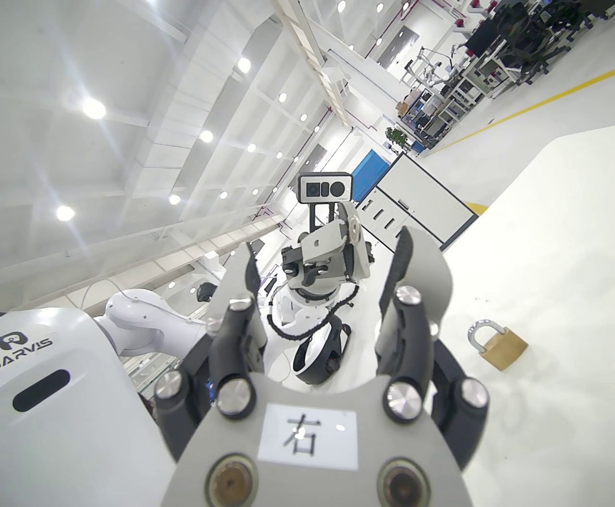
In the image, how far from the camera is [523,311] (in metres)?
0.267

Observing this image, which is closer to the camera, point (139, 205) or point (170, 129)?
point (170, 129)

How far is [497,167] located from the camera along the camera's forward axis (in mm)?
2433

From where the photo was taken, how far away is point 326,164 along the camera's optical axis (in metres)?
7.110

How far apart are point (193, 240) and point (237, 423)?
6.741 metres

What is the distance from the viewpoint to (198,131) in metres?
4.120

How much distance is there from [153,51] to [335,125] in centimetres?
530.3

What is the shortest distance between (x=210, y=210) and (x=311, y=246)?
6.266 metres

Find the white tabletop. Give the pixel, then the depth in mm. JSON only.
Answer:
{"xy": [552, 216], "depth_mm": 322}

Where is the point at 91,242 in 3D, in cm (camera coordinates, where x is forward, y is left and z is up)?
(389.2, 396.7, -8.6)

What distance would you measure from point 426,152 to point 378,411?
7526 mm

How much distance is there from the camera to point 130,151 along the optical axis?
362.0 cm

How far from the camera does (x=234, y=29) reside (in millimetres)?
3291

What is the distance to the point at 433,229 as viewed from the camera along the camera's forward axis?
202.3 cm

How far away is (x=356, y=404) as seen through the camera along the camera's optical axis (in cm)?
6.5

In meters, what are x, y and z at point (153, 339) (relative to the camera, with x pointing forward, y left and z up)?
(0.491, 0.351, -0.228)

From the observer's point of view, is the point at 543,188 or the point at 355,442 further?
the point at 543,188

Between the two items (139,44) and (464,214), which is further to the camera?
(139,44)
